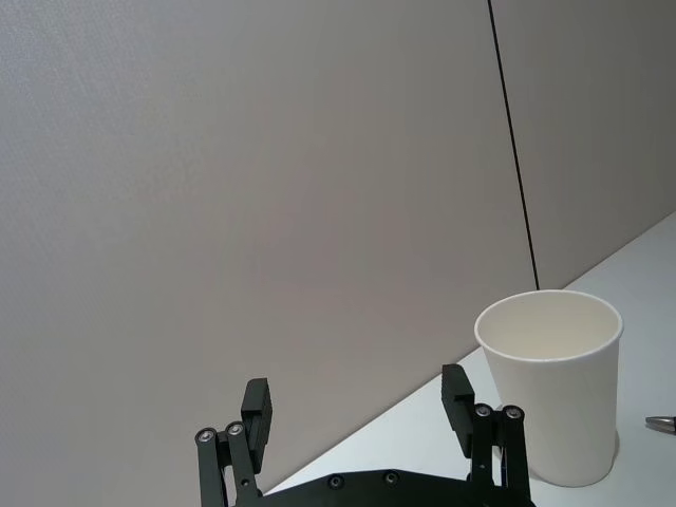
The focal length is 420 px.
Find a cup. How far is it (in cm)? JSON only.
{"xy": [550, 342], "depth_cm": 31.8}
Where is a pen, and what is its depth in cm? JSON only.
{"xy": [660, 423], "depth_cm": 30.4}
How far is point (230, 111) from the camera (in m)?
0.30
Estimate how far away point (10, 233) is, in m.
0.25
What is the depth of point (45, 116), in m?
0.25
